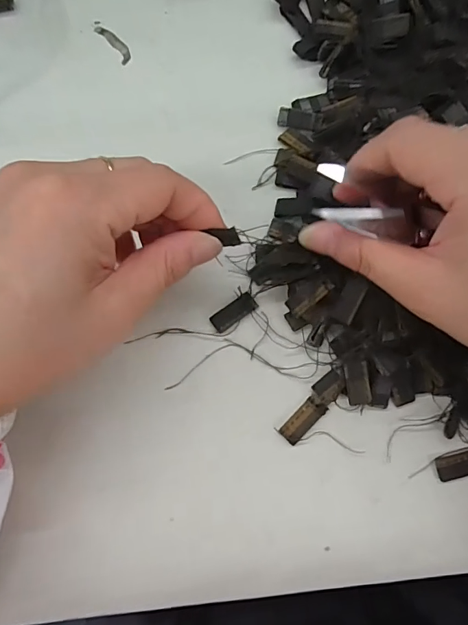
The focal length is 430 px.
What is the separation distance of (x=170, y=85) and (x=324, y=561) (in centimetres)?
25.7

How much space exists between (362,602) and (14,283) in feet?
1.105

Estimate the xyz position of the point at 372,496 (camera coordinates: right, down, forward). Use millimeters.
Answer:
(64, 84, 196)

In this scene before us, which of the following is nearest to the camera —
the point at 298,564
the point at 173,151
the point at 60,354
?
the point at 60,354

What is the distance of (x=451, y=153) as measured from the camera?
137mm

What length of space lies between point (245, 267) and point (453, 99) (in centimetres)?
12.8

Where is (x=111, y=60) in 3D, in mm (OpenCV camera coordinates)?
(-71, -146, 247)

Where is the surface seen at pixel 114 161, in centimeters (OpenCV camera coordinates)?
(-4.3, -5.4, 15.4)

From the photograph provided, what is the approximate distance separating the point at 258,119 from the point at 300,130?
0.082ft

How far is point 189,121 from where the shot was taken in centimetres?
23.7

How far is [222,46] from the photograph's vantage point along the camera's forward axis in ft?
0.825

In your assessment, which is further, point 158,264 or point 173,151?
point 173,151

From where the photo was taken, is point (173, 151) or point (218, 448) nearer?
point (218, 448)

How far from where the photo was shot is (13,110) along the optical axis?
0.242 meters

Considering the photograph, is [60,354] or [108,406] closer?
[60,354]

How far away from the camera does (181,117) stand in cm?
23.7

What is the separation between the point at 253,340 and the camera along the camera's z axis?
210 millimetres

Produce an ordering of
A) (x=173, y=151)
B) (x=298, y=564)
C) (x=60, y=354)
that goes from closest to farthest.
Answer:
1. (x=60, y=354)
2. (x=298, y=564)
3. (x=173, y=151)

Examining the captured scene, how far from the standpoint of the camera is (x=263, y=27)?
25.1cm

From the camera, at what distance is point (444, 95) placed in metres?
0.206

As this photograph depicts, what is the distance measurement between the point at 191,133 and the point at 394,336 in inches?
5.95

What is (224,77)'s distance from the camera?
0.246m

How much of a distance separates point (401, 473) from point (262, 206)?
14.7 centimetres
